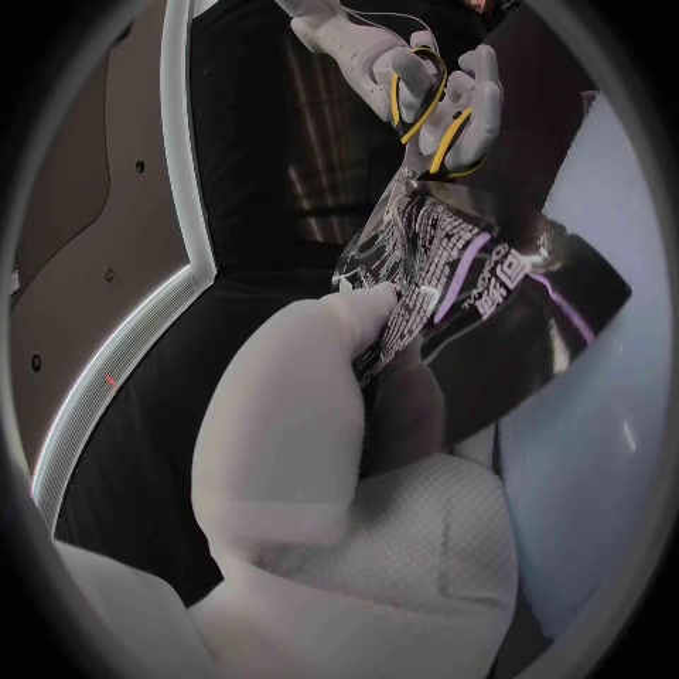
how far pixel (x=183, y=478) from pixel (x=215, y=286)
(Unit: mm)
1128 mm
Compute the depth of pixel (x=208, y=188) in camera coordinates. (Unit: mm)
927 mm
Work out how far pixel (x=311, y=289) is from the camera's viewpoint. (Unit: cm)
116.7 cm
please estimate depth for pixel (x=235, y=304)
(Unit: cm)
110.2 cm
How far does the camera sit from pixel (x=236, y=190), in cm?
94.3 cm
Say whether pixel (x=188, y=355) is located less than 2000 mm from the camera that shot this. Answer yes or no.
yes
